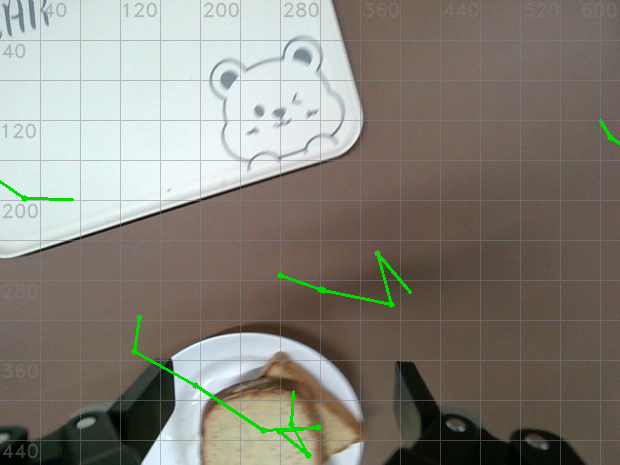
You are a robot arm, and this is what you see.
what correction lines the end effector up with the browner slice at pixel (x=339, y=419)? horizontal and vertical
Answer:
Right: 3.8 centimetres, then down: 13.5 centimetres.
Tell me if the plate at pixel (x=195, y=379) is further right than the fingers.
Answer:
No.
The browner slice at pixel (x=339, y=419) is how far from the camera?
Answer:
34.9 centimetres.
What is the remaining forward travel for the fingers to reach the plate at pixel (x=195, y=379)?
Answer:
19.8 centimetres.
